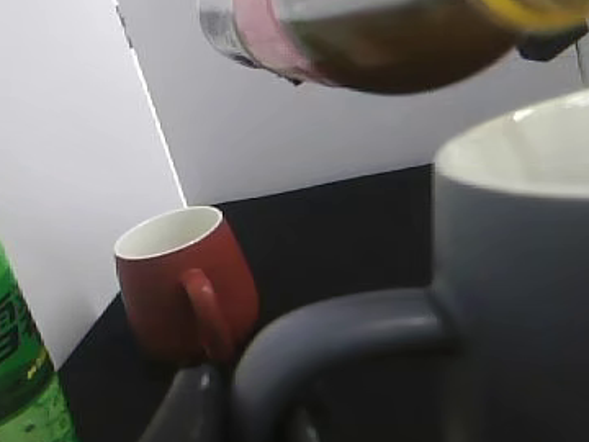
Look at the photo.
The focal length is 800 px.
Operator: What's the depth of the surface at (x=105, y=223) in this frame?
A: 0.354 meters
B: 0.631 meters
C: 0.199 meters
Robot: B
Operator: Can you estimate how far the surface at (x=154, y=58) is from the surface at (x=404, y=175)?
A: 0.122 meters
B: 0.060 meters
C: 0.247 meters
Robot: C
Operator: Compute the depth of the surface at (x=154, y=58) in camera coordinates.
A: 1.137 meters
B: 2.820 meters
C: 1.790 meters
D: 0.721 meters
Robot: D
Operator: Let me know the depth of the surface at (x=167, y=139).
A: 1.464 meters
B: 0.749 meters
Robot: B
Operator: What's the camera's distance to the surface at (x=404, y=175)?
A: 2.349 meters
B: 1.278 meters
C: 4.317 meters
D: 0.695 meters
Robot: D
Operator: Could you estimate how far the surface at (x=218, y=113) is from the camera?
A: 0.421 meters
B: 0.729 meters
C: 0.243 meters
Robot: B
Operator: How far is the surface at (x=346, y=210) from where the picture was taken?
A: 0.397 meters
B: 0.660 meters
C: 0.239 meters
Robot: B
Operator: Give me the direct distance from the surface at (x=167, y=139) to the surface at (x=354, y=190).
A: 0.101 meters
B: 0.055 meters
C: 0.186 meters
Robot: C
